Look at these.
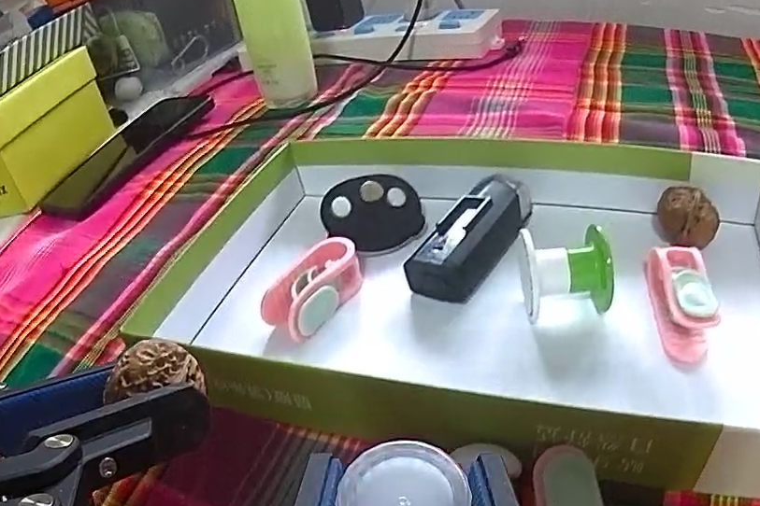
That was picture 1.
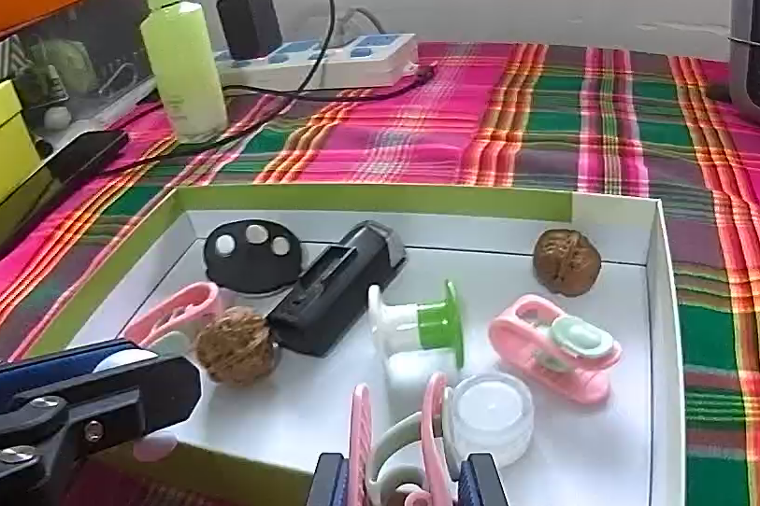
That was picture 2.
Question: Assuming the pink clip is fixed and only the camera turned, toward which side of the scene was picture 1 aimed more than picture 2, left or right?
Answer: right

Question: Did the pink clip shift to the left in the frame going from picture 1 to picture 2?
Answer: no

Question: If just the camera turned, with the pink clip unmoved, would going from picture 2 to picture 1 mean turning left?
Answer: no

